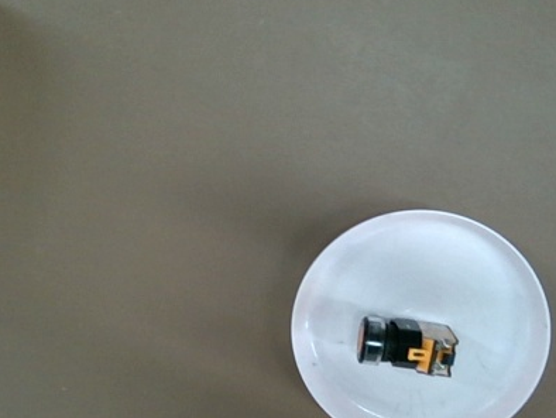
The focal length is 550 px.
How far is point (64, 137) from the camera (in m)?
0.43
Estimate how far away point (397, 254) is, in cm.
40.0
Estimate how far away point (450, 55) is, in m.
0.37
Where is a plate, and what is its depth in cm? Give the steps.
Pixel: (424, 266)
Edge pixels: (292, 330), (549, 330)
Apparent span = 549 − 292 = 257 px
Real span ≈ 18.5 cm
Depth = focal length × real span / apparent span = 550 × 18.5 / 257 = 39.6 cm
